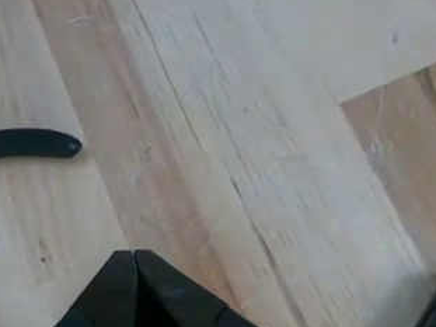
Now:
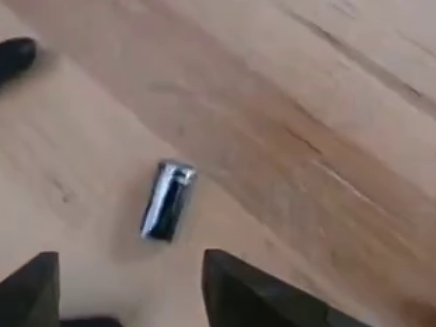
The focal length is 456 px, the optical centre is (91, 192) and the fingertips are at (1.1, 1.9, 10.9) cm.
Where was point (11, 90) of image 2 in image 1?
[46, 162]
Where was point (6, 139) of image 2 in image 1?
[22, 195]
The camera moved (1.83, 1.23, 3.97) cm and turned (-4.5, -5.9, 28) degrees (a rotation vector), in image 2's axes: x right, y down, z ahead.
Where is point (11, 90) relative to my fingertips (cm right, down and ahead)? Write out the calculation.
Same point in image 1: (46, 162)
Lens distortion: small
With the camera's turn undone = (46, 162) rotated by (4.5, 5.9, -28) degrees = (74, 141)
Disparity in x = 74 − 11 = 63 px
Pixels from centre = 74 − 91 = -17 px
Depth = (focal length × move right − pixels from centre × move ahead) ÷ disparity = (456 × 1.83 − (-17) × 3.97) ÷ 63 = (834.48 − (-67.49)) ÷ 63 = 901.97 ÷ 63 = 14.3 cm
Right of the camera = (x − centre x) × depth ÷ focal length = (11 − 91) × 14.3 ÷ 456 = -2.5 cm
Down from the camera = (y − centre y) × depth ÷ focal length = (90 − 192) × 14.3 ÷ 456 = -3.2 cm
From the fingertips = (right, down, depth) − fingertips = (-2.5, -3.2, 14.3) − (1.1, 1.9, 10.9) = (-3.6, -5.1, 3.4) cm
Would closing now pinch that exact spot? no
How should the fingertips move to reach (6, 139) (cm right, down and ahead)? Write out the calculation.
Same point in image 1: (22, 195)
Lens distortion: small
With the camera's turn undone = (22, 195) rotated by (4.5, 5.9, -28) degrees = (68, 181)
Disparity in x = 68 − 6 = 62 px
Pixels from centre = 68 − 91 = -23 px
Depth = (focal length × move right − pixels from centre × move ahead) ÷ disparity = (456 × 1.83 − (-23) × 3.97) ÷ 62 = (834.48 − (-91.31)) ÷ 62 = 925.79 ÷ 62 = 14.9 cm
Right of the camera = (x − centre x) × depth ÷ focal length = (6 − 91) × 14.9 ÷ 456 = -2.8 cm
Down from the camera = (y − centre y) × depth ÷ focal length = (139 − 192) × 14.9 ÷ 456 = -1.7 cm
From the fingertips = (right, down, depth) − fingertips = (-2.8, -1.7, 14.9) − (1.1, 1.9, 10.9) = (-3.9, -3.6, 4.0) cm
Would closing now pinch that exact spot? no
